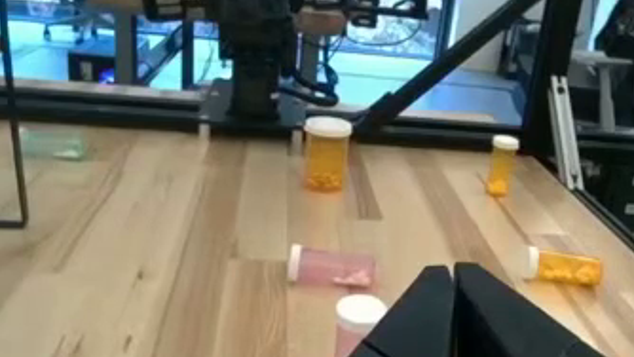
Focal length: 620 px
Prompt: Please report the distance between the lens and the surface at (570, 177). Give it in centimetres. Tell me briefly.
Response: 70.8 cm or so.

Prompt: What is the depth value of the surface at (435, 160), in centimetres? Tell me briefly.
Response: 74.2 cm.

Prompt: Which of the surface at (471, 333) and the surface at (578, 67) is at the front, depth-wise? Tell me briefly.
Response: the surface at (471, 333)

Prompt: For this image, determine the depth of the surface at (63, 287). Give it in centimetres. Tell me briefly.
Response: About 43.3 cm from the camera.

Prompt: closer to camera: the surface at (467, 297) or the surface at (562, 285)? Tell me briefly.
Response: The surface at (467, 297) sits closer.

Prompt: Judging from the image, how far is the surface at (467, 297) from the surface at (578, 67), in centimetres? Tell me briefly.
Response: Approximately 246.1 cm.

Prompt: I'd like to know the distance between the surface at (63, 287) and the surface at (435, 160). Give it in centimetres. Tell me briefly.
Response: Close to 45.1 cm.

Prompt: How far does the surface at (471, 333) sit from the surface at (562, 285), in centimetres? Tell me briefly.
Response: About 44.0 cm apart.

